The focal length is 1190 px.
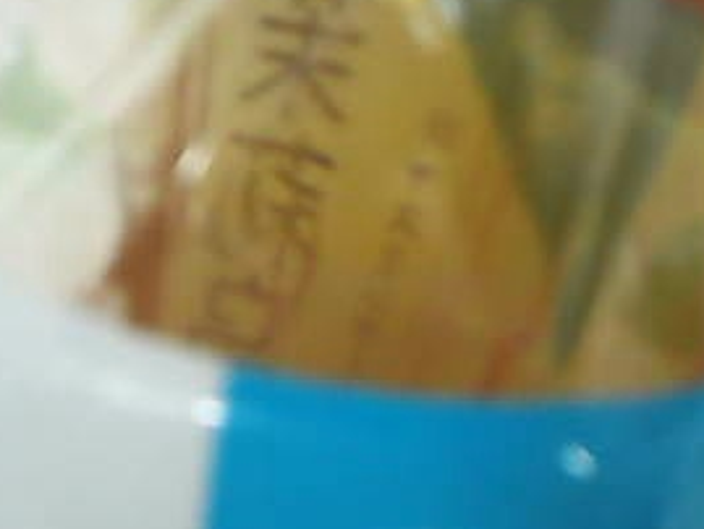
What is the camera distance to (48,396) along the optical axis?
0.535 feet

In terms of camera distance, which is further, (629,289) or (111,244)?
(111,244)

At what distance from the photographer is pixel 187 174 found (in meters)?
0.225

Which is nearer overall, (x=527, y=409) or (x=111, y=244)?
(x=527, y=409)

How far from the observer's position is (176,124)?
0.228m

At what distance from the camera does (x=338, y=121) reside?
0.226m

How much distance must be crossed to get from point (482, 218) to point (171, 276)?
58 mm

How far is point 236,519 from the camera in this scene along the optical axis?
0.395ft

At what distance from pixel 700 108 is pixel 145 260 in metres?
0.101

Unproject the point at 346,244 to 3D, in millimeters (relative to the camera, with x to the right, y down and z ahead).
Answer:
(-1, -3, 213)

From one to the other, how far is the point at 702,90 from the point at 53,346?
0.385ft

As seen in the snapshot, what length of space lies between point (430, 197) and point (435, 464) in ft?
0.298

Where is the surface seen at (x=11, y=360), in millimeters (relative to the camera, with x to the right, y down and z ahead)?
(-56, 15, 191)

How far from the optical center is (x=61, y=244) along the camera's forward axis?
23.8cm

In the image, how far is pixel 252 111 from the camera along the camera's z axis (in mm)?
227

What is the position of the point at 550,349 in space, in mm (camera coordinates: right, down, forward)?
(32, 14, 195)

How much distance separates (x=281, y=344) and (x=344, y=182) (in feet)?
0.109

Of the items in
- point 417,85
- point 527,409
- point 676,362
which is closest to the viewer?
point 527,409

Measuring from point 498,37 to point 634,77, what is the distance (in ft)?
0.078

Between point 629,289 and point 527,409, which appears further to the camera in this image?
point 629,289

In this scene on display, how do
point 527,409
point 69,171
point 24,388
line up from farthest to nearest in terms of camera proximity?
point 69,171
point 24,388
point 527,409

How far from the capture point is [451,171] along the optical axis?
0.214 meters

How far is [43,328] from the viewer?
21.1cm
